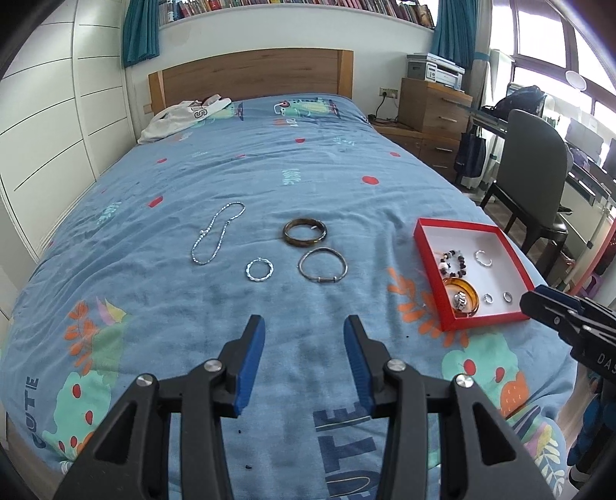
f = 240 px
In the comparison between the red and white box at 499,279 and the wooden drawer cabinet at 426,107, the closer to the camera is the red and white box.
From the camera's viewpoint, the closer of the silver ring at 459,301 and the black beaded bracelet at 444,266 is the silver ring.
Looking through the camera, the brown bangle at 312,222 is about 42 centimeters away.
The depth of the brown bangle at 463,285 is 32 centimeters.
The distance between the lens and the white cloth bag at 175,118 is 110 centimeters.
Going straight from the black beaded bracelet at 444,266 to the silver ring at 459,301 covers 7 centimeters.
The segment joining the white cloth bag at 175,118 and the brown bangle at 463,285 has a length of 158 centimeters.
